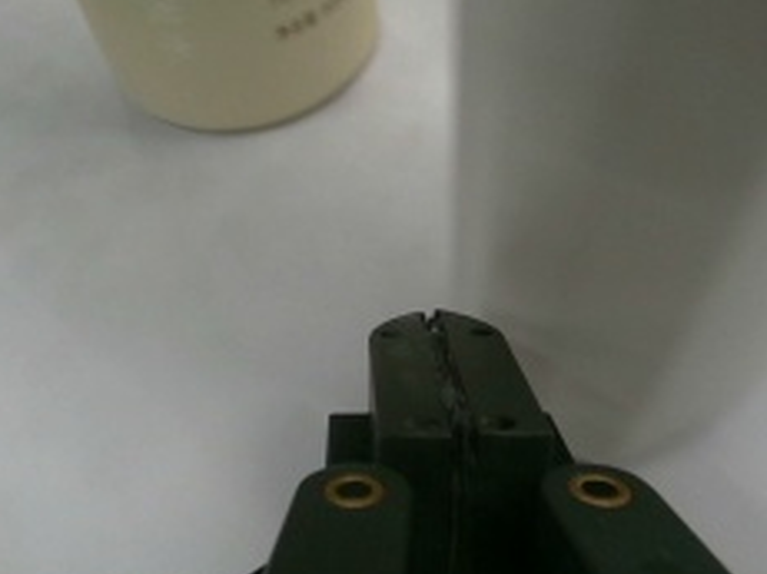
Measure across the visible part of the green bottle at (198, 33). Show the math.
True span ~ 7.3 cm
Edge pixels: (94, 33), (376, 33)
Apparent span = 376 - 94 = 282 px
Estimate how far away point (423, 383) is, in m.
0.089
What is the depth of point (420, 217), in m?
0.172
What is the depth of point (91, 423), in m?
0.153
